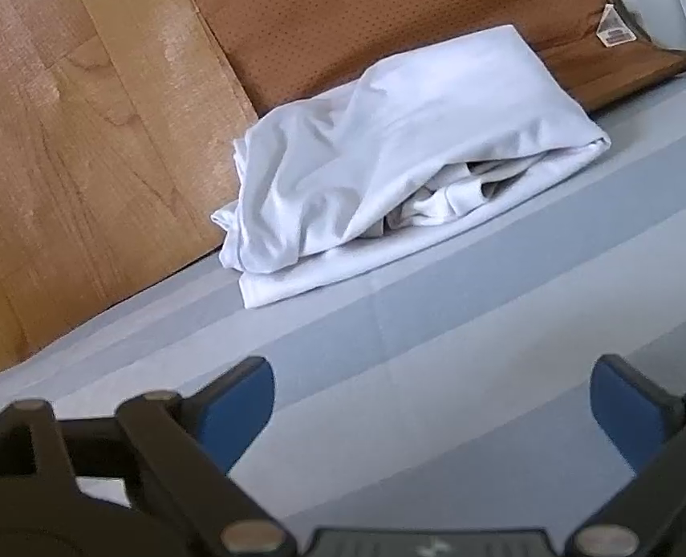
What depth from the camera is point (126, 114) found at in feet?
1.61

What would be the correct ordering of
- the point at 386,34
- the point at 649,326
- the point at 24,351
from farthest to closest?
the point at 24,351, the point at 386,34, the point at 649,326

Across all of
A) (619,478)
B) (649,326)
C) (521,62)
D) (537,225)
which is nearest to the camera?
(619,478)

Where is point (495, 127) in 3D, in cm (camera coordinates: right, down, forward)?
(7.6, -7.6, 28.7)

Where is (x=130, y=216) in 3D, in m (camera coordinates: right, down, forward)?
(-0.197, -0.054, 0.525)

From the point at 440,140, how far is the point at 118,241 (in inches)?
13.81

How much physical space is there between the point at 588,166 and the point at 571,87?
0.437ft

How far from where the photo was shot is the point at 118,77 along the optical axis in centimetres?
47.8

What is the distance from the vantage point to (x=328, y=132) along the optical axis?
0.38 meters

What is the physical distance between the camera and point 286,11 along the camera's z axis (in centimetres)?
45.7

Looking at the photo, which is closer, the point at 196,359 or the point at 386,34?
the point at 196,359

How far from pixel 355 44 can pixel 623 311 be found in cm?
36.3

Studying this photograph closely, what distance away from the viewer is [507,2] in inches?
18.14

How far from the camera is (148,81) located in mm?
479

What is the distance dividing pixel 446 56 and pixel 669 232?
213mm

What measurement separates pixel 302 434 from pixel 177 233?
1.173 ft

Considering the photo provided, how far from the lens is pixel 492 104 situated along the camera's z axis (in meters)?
0.30

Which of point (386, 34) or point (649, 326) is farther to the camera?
point (386, 34)

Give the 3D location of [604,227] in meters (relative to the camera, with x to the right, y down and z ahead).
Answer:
(0.106, -0.020, 0.226)

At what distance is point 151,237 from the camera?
533mm

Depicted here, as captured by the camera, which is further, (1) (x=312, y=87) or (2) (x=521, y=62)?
(1) (x=312, y=87)

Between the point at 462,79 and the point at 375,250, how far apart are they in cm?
12.4

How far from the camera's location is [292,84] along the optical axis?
47.9cm
